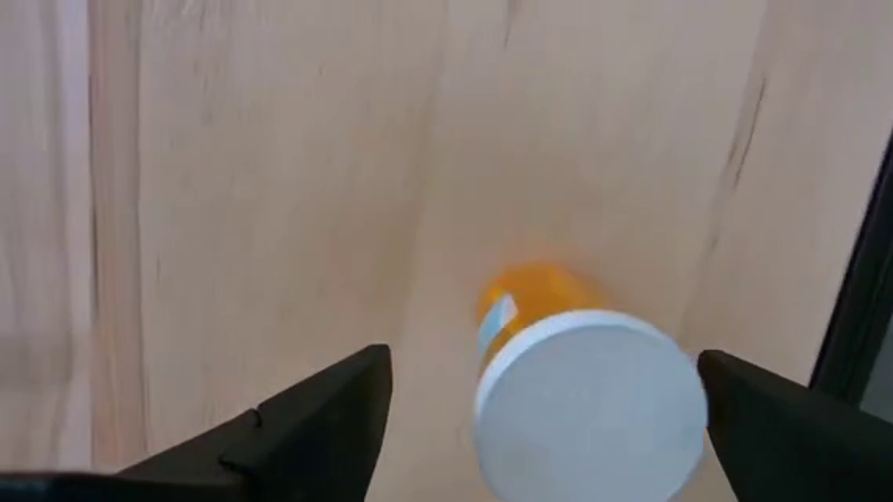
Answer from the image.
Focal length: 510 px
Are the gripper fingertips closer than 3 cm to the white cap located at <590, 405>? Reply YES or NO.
YES

